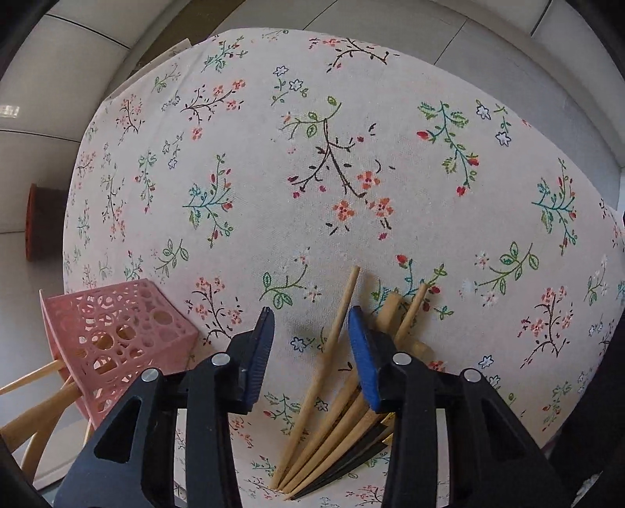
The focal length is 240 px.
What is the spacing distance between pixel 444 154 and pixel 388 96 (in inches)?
1.73

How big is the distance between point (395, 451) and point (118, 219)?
25.7cm

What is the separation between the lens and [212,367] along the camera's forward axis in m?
0.072

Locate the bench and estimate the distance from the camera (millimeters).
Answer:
[351, 136], 114 millimeters

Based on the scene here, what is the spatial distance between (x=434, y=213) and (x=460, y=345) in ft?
0.239

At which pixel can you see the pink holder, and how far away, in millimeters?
(117,336), 100 millimeters

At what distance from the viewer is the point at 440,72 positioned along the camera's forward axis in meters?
0.095

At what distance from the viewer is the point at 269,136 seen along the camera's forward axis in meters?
0.126

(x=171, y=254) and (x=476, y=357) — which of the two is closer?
(x=476, y=357)

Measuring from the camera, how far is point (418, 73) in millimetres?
99

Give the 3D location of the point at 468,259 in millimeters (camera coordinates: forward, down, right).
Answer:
(103, 2, 79)

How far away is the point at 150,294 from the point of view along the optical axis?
0.152 meters

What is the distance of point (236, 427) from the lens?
155mm

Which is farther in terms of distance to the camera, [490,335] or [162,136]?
[162,136]

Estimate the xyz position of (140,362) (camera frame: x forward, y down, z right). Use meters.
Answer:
(0.099, 0.060, -0.096)

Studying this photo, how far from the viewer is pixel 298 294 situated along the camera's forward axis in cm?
12.9

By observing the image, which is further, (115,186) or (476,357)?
(115,186)

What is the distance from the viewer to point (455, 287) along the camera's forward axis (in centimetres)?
10.6

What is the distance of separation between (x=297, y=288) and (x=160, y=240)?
0.373 ft
